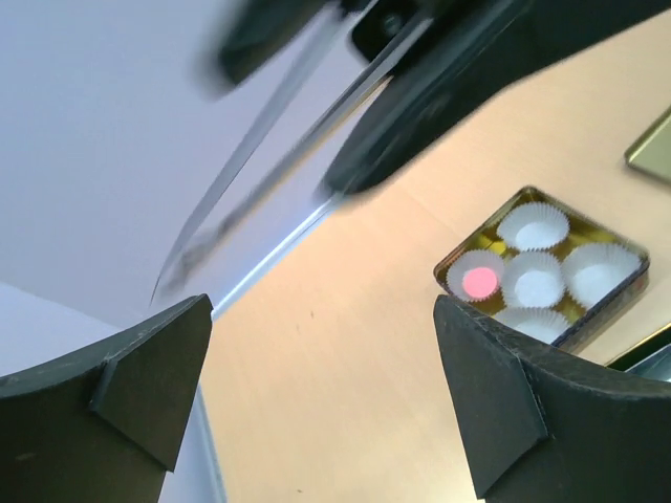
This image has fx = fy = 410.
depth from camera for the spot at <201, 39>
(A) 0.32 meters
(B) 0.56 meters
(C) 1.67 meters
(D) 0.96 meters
B
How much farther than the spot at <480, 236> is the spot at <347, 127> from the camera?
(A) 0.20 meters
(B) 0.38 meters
A
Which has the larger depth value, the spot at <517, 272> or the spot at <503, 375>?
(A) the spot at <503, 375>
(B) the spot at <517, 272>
B
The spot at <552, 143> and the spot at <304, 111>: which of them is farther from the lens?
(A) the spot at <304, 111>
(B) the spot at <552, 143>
A
